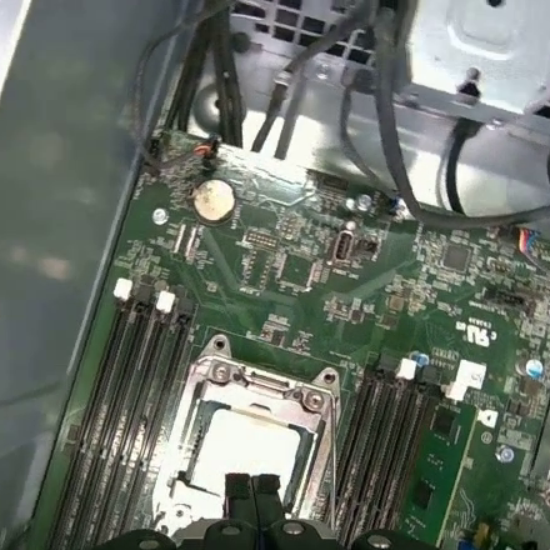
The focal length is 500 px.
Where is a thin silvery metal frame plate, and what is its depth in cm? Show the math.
Pixel: (253, 419)
Opposite edges: (173, 428), (330, 472)
Span in the image = √((330 − 173)² + (472 − 428)²) = 163 px
Real span ≈ 7.9 cm
Distance from the camera = focal length × real span / span in the image = 500 × 7.9 / 163 = 24.2 cm
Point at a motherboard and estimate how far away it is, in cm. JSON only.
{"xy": [424, 384], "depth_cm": 22.9}
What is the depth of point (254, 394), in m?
0.235
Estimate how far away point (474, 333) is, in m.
0.242
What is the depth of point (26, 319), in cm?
17.1
